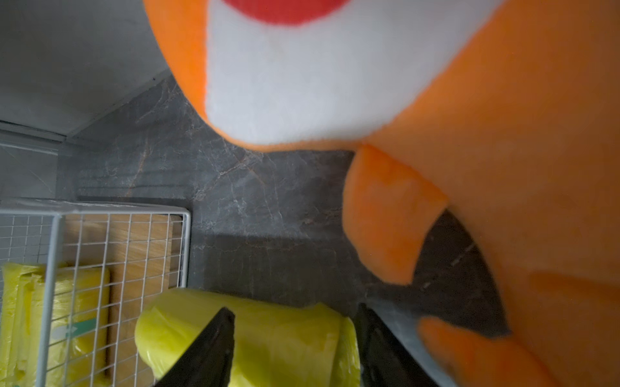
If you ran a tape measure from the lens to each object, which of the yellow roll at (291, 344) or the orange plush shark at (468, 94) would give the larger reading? the yellow roll
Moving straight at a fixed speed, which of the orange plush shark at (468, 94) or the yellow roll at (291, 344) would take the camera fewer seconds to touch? the orange plush shark
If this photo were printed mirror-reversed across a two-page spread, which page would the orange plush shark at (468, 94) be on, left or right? left
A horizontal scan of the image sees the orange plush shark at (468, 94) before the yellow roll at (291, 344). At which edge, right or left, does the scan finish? left
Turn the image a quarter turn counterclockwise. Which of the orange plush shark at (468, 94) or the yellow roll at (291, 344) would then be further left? the orange plush shark
